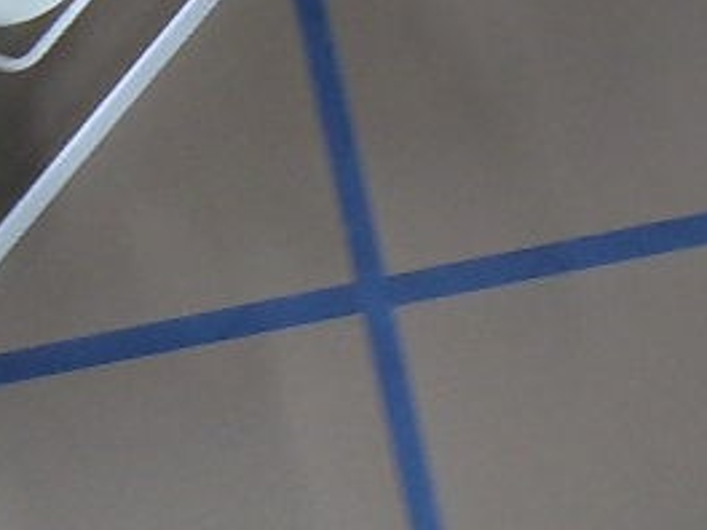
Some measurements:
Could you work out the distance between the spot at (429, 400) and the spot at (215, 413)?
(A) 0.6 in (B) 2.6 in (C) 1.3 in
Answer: B
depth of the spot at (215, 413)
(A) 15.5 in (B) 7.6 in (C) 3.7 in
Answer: A
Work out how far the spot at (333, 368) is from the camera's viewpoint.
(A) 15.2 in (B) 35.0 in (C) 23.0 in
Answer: A
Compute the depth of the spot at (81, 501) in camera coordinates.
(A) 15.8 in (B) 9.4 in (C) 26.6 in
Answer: A
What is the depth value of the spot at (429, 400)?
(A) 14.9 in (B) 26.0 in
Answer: A
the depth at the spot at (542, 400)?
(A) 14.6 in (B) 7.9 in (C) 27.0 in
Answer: A
